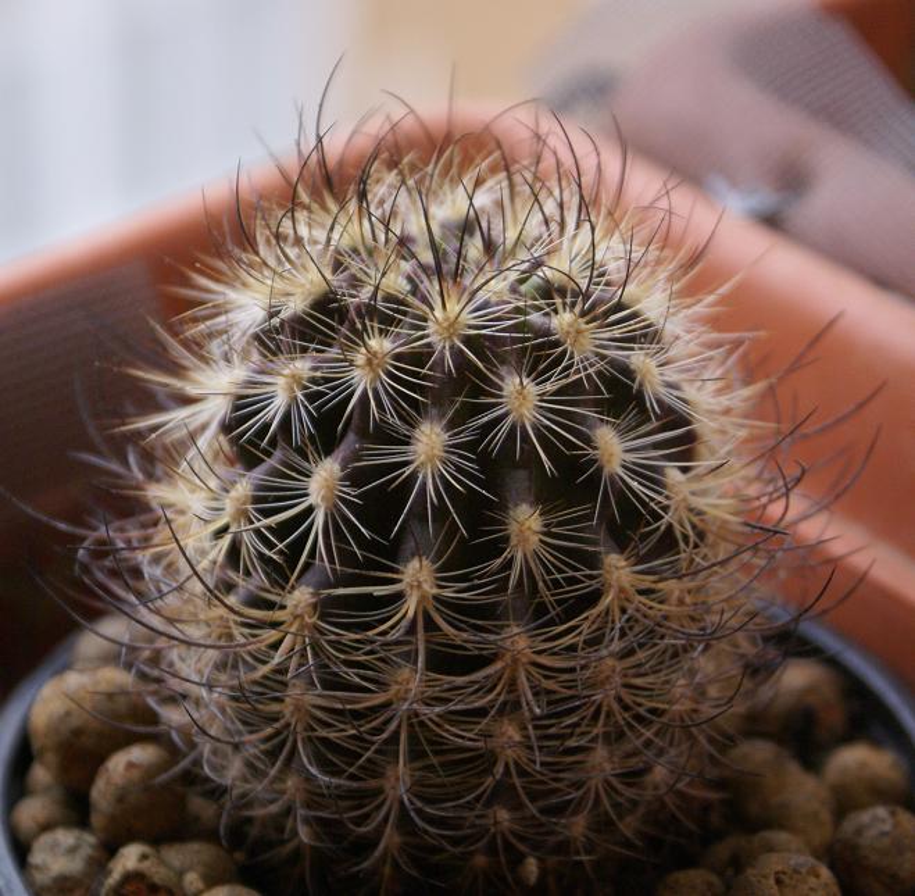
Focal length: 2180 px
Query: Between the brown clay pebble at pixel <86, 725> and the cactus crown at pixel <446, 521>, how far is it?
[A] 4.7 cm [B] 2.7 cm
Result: A
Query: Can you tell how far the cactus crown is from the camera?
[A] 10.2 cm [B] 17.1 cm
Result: B
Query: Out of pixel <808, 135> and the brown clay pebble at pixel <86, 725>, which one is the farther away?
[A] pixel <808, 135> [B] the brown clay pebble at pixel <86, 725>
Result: A
